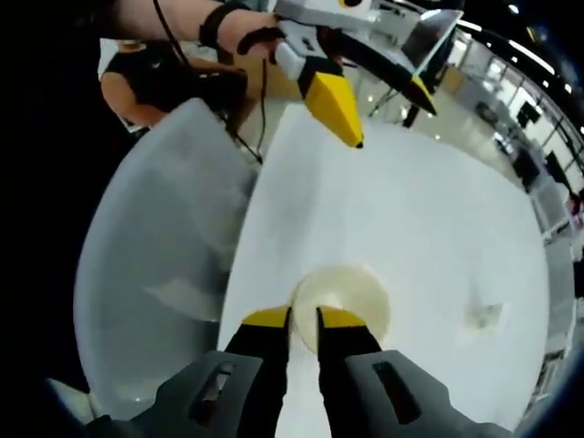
Along the optical axis, the spot at pixel column 390, row 123 is offset behind the spot at pixel column 345, row 167 by 9.4cm.
Along the optical axis, the spot at pixel column 462, row 164 is offset behind the spot at pixel column 422, row 253 by 13.1cm.
Along the optical axis, the spot at pixel column 325, row 229 is offset behind the spot at pixel column 184, row 169 by 8.0cm.
The estimated depth of the spot at pixel column 464, row 246 from the camera is 29.6cm.
